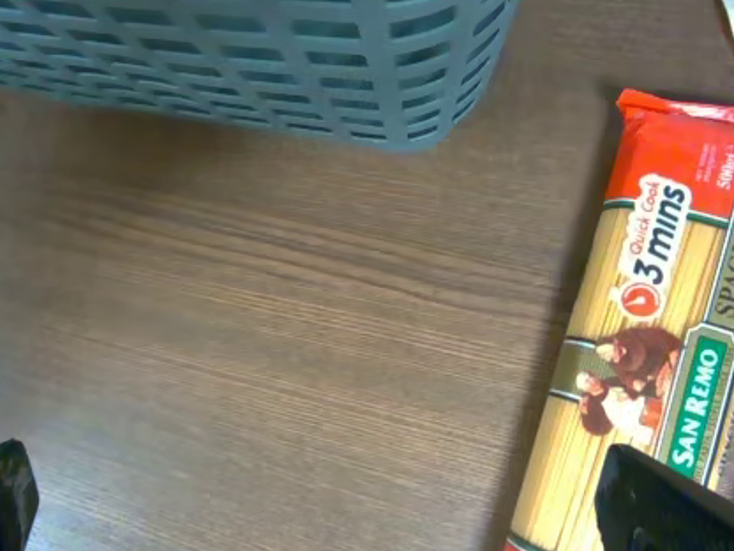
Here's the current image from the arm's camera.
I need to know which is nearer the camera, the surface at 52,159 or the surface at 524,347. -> surface at 524,347
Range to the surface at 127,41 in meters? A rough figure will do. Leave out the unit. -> 0.23
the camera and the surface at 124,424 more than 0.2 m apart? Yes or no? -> Yes
